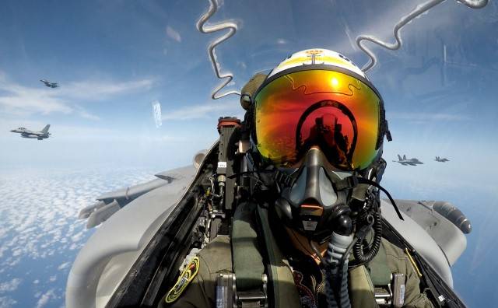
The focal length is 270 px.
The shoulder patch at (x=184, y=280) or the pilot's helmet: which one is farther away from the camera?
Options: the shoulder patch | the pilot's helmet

the pilot's helmet

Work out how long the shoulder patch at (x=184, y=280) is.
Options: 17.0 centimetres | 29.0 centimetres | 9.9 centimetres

9.9 centimetres

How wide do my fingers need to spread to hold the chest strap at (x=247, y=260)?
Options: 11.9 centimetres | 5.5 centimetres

5.5 centimetres

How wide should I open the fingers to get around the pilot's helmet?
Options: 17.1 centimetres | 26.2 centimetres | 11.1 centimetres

26.2 centimetres

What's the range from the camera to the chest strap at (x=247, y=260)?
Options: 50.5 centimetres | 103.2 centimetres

50.5 centimetres

